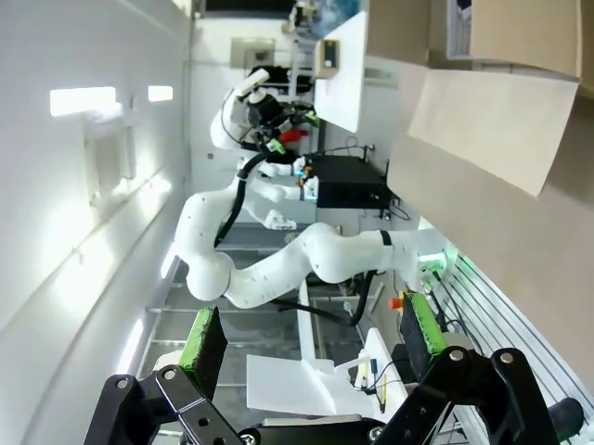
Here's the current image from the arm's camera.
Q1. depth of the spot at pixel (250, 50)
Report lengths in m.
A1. 4.316 m

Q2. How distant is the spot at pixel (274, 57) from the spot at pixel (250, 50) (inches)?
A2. 14.2 in

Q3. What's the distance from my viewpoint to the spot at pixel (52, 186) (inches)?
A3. 64.9 in

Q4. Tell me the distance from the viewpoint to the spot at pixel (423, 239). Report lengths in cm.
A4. 88.1 cm

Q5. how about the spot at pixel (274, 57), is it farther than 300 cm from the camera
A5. yes

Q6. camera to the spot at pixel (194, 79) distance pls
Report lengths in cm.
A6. 438.1 cm

